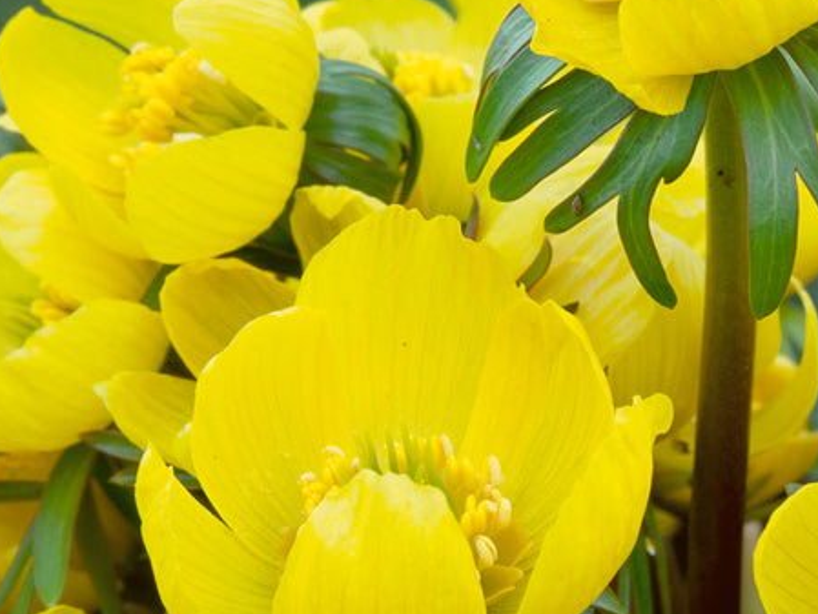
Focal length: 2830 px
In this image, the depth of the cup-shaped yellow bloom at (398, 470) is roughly 0.177 m.
